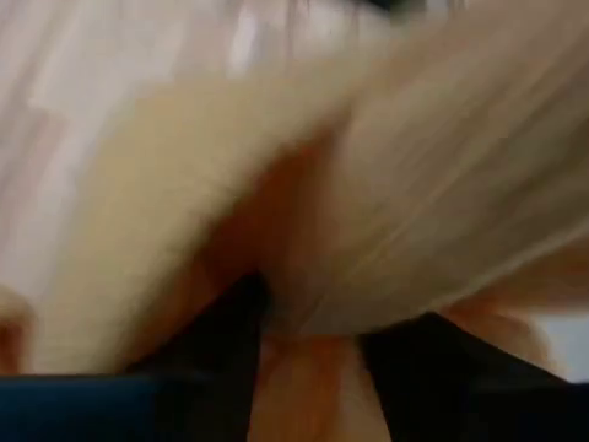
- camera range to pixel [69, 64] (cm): 28.9
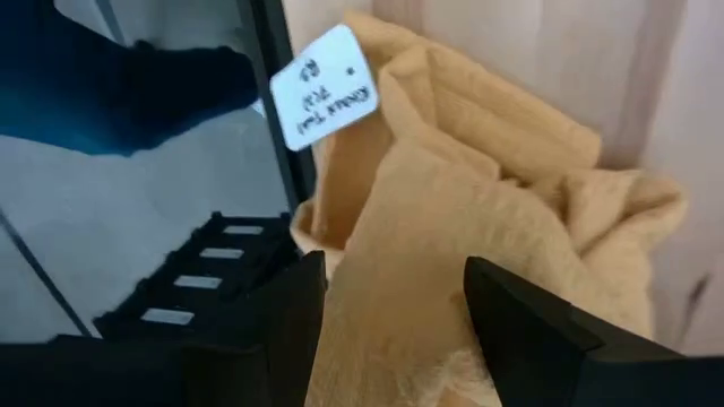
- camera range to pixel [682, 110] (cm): 13.0
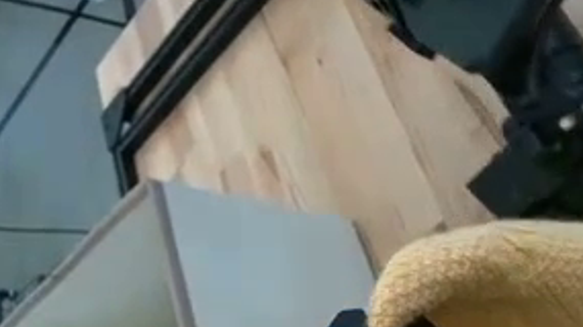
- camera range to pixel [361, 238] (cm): 56.7
